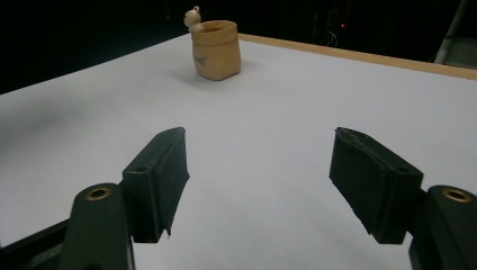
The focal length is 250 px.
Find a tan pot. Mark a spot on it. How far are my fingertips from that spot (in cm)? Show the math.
Where the fingertips would meet: at (257, 149), depth ≈ 11.2 cm
Tan pot: at (216, 50), depth ≈ 36.9 cm
Forward = object depth - fingertip depth = 36.9 - 11.2 = 25.7 cm
Right of the fingertips ≈ -4.1 cm
Down from the fingertips ≈ -13.4 cm
Straight-line distance = √(forward² + right² + down²) = √(25.7² + (-4.1)² + (-13.4)²) = 29.3 cm
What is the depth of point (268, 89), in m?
0.36
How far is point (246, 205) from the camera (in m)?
0.20
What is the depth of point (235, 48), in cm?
38.7
